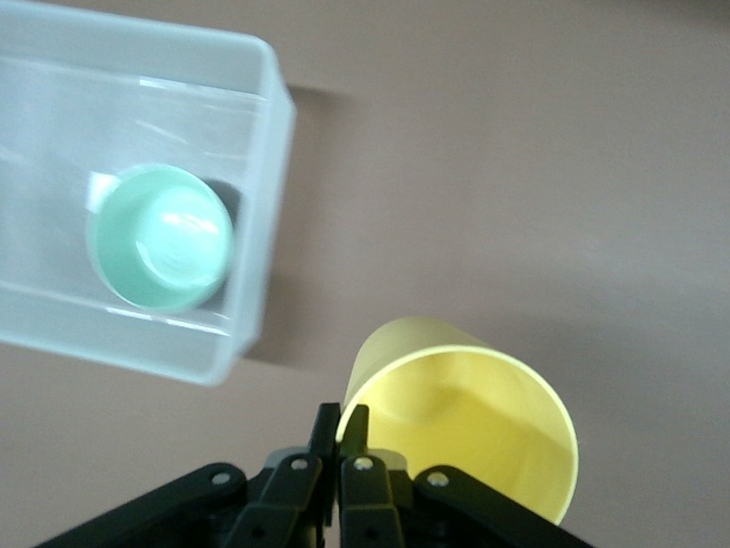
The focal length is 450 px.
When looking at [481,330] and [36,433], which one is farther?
[36,433]

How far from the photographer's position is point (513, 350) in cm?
39.4

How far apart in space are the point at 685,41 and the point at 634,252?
17.6 cm

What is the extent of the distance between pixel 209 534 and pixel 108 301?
1.244ft

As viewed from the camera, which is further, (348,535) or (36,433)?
(36,433)

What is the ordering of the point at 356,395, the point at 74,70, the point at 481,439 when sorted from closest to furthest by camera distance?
1. the point at 356,395
2. the point at 481,439
3. the point at 74,70

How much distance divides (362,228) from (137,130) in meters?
0.224

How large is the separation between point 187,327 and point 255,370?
0.247 ft

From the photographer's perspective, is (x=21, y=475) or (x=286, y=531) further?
(x=21, y=475)

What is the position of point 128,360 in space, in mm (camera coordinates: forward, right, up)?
(321, -169, -62)

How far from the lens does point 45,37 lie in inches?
14.19

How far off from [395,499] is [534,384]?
0.060 metres

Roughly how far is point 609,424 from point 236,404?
33.9 centimetres

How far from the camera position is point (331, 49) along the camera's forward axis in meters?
0.390

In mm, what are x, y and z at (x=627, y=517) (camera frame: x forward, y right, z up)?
(396, 236, -219)

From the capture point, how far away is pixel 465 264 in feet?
1.288

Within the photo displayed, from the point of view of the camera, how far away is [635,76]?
0.370m

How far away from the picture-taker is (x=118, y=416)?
0.431 m

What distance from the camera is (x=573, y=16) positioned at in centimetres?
37.1

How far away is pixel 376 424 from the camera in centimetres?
20.9

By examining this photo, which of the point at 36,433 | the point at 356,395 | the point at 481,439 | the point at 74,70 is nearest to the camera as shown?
the point at 356,395

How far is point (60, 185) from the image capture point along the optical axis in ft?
1.379

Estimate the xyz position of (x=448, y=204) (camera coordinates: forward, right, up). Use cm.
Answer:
(39.1, 7.3, 6.0)
